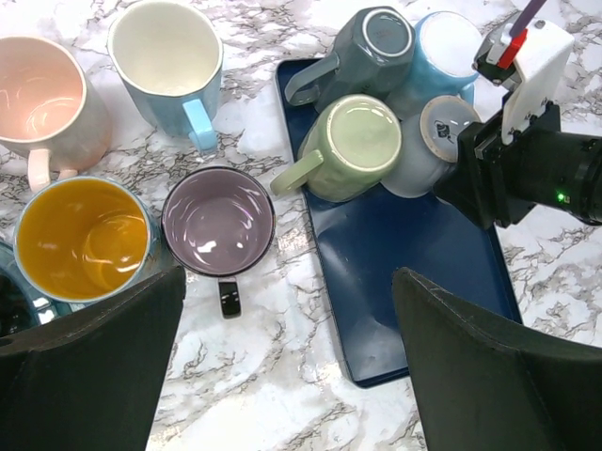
[request] Cutting the print down the middle and keeping only the left piece, would you still have most of the light blue mug located at column 442, row 47?
[reply] No
[request] If detections are sorted by top-left-origin y in ascending order, which comes first, the green mug located at column 353, row 146 or the light blue mug located at column 442, row 47?
[reply] The light blue mug
